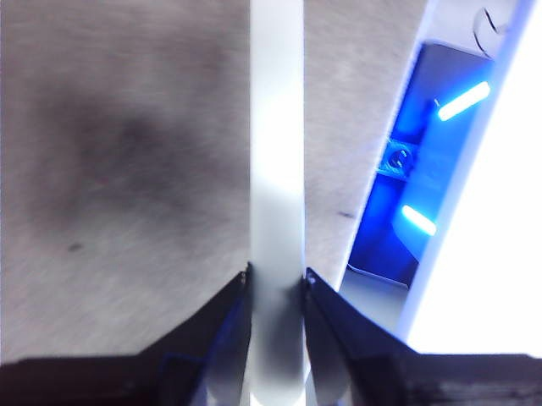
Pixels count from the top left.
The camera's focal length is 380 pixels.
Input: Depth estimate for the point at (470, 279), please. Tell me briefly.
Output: I'd estimate 21.9 centimetres.
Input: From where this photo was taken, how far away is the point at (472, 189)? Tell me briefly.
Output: It's roughly 21.3 centimetres from the lens.
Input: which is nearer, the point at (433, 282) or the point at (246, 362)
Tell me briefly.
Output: Should be the point at (246, 362).
